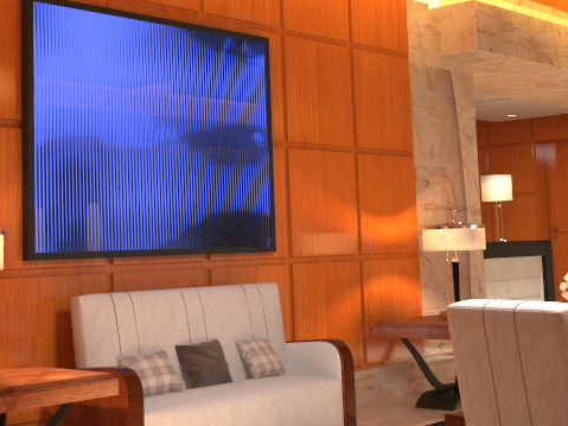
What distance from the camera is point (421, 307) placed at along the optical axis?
8446mm

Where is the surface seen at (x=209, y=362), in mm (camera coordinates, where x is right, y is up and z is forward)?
(-424, -838, 6017)

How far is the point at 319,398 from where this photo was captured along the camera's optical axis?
6.25m

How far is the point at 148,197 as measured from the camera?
6.23 metres

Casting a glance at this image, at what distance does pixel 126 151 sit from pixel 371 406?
9.40 feet

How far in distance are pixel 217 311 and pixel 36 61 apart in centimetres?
182

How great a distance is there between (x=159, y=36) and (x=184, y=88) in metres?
0.37

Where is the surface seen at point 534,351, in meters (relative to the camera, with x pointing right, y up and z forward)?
(0.77, -0.42, 3.33)

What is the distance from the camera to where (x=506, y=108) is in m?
14.4

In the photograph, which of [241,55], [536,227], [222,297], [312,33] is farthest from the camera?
[536,227]

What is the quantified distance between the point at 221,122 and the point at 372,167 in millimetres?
1723

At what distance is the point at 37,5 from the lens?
5.66 metres

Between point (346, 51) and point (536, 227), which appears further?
point (536, 227)

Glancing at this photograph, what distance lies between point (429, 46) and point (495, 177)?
4681 mm

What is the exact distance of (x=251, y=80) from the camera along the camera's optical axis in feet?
22.9

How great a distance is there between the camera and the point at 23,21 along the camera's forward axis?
562 cm

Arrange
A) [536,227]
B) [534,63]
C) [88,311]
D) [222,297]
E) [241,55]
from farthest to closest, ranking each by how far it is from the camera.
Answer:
[536,227] > [534,63] > [241,55] > [222,297] > [88,311]

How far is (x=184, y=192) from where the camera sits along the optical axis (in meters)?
6.45

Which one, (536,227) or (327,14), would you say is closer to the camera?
(327,14)

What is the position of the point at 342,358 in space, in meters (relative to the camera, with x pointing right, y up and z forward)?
(0.35, -0.87, 6.44)

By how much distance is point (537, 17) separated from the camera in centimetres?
1037

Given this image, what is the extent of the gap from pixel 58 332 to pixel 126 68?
158 cm

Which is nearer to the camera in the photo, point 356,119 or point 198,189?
point 198,189
